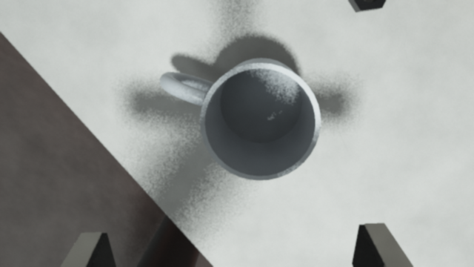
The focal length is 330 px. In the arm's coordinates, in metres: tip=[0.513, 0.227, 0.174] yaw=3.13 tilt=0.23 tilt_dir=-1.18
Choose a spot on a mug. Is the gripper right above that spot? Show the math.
Mug: at (253, 117)
Where the gripper would land: (245, 175)
Error right in the picture ≈ 0.004 m
Error up in the picture ≈ 0.022 m
Picture right, in the arm's axes = (cos(yaw), sin(yaw)) = (cos(3.13), sin(3.13)) = (-1.000, 0.012)
Picture up, in the arm's axes = (-sin(yaw), cos(yaw)) = (-0.012, -1.000)
Move = error right × picture right + error up × picture up = 0.004 × (-1.000, 0.012) + 0.022 × (-0.012, -1.000) = (-0.004, -0.022) m
Target = tip + move = (0.513, 0.227) + (-0.004, -0.022) = (0.509, 0.205) m
Length of the move = √((-0.004)² + (-0.022)²) = 0.022 m
Lined up (within 0.02 m)? 0.022 ≥ 0.02, so no
